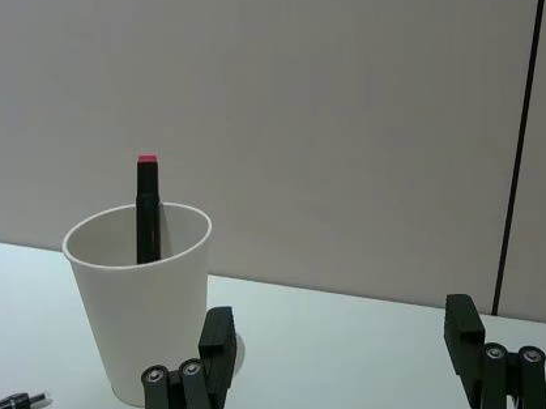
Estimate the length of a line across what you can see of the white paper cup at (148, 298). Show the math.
Physical span ≈ 7.3 cm
Edge pixels: (89, 320), (207, 278)
Span in the image = √((207 - 89)² + (320 - 278)²) = 125 px
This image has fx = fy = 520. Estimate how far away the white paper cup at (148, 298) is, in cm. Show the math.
Distance = focal length × physical span / span in the image = 520 × 7.3 / 125 = 30.4 cm
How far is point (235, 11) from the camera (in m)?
0.401
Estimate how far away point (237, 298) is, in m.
0.453
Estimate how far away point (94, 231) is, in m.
0.344
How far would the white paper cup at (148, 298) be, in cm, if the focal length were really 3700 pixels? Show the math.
Distance = focal length × physical span / span in the image = 3700 × 7.3 / 125 = 216.1 cm
